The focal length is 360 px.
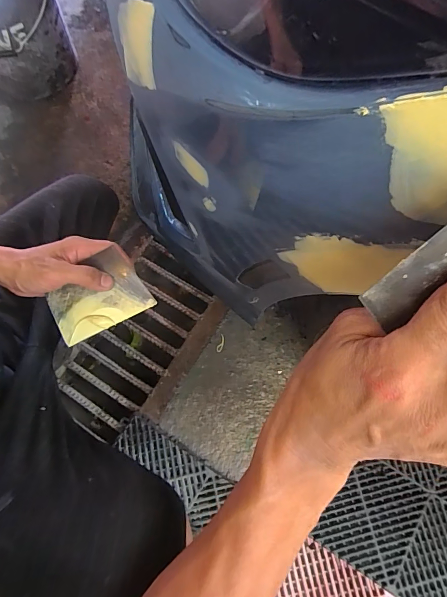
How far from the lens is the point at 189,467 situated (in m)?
0.73

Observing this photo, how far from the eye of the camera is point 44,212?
0.61 metres

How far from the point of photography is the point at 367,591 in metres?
0.67

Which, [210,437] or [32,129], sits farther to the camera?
[32,129]

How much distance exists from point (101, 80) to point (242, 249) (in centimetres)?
94.7

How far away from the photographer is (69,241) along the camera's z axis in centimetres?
42.0

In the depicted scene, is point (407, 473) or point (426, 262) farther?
point (407, 473)

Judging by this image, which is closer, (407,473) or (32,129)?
(407,473)

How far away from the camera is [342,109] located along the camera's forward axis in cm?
18.6

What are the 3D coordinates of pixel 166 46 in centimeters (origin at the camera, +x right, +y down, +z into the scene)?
(-4.3, -18.9, 26.8)

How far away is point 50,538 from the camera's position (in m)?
0.31

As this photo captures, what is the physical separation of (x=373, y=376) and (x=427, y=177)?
0.10m

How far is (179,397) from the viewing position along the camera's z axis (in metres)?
0.79

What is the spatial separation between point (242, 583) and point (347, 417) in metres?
0.13

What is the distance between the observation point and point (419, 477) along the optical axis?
735 millimetres

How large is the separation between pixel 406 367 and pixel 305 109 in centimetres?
14.9

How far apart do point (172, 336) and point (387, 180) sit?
77.8cm

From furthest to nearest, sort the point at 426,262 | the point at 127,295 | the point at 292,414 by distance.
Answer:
the point at 127,295, the point at 292,414, the point at 426,262

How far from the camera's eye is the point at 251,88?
227 millimetres

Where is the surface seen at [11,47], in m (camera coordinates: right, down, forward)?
(-0.507, -0.598, 0.854)

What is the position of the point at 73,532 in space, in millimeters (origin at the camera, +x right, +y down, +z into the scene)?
(-127, 198, 303)

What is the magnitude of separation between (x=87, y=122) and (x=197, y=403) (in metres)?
0.81

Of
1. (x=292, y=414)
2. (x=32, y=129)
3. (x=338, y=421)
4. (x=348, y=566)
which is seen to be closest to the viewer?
(x=338, y=421)
